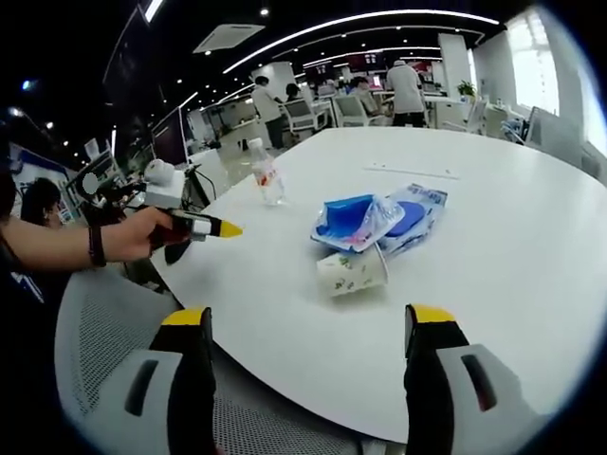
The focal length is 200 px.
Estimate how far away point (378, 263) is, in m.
0.224
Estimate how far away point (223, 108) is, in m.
4.482
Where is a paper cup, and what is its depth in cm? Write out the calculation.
Pixel: (344, 274)
Edge pixels: (319, 278), (385, 262)
Span in the image = √((385 − 319)² + (278 − 262)²) = 68 px
Physical span ≈ 8.2 cm
Depth = focal length × physical span / span in the image = 200 × 8.2 / 68 = 24.1 cm
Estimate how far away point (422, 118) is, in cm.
204.8
